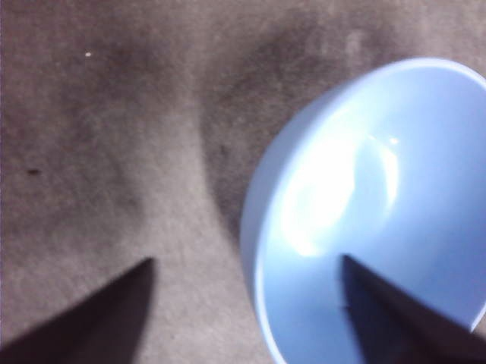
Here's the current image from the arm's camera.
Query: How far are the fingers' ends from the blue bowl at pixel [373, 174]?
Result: 0.091 m
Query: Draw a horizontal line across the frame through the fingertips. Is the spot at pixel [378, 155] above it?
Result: yes
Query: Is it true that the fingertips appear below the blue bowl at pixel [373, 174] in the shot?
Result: yes
